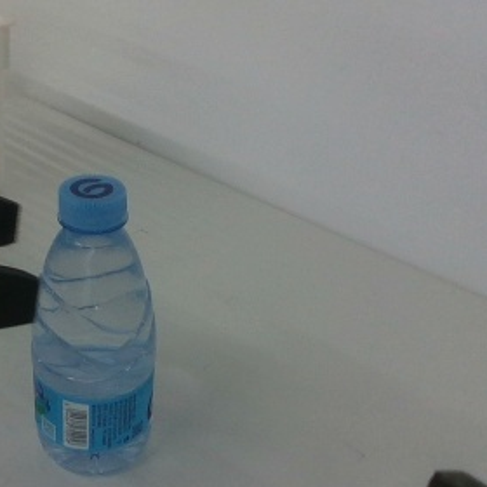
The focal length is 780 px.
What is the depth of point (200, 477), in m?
0.434
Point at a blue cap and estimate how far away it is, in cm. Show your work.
Pixel: (91, 192)
Edges: (60, 203), (126, 203)
Apparent size = 126 - 60 = 66 px
Physical size ≈ 2.9 cm
Distance from the camera = focal length · physical size / apparent size = 780 · 2.9 / 66 = 34.3 cm
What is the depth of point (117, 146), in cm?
78.2
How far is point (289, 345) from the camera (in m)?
0.536
